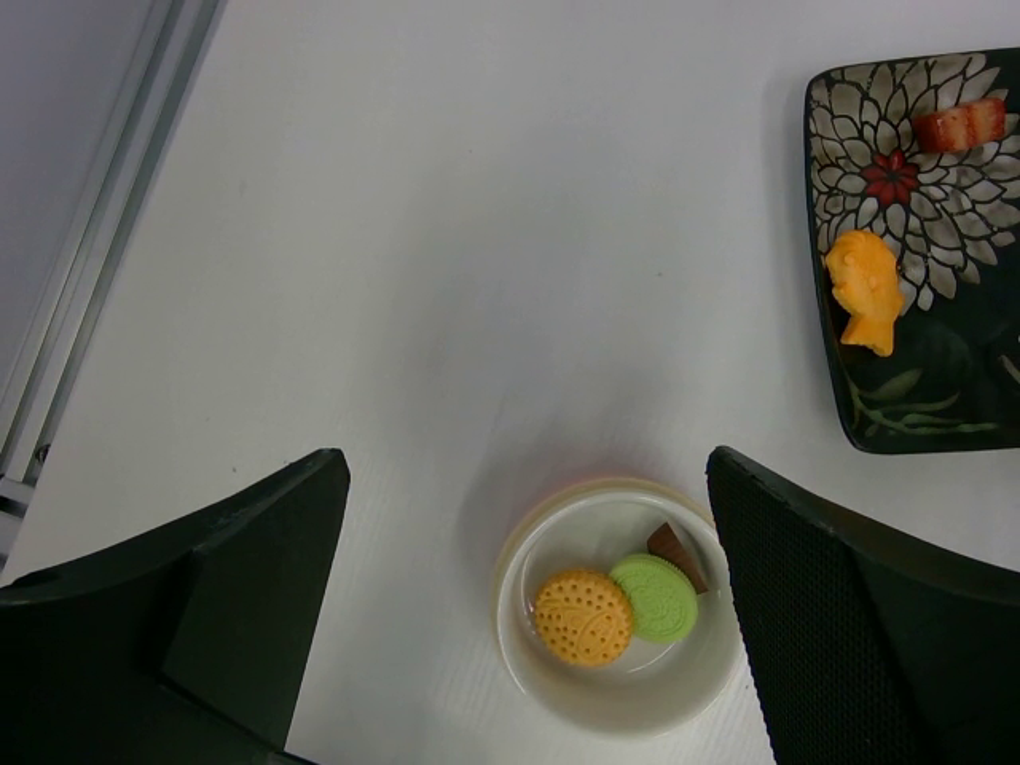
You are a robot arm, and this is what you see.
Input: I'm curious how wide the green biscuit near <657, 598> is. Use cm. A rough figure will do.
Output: About 3 cm.
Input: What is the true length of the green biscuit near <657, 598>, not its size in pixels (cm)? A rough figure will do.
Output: About 5 cm.
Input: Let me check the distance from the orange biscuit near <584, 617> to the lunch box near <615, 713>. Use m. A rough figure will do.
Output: About 0.04 m.
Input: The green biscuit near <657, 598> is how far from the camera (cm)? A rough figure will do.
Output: About 28 cm.
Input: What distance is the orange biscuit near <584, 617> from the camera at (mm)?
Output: About 286 mm.
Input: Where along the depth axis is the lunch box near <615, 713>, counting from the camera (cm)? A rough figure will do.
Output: About 28 cm.
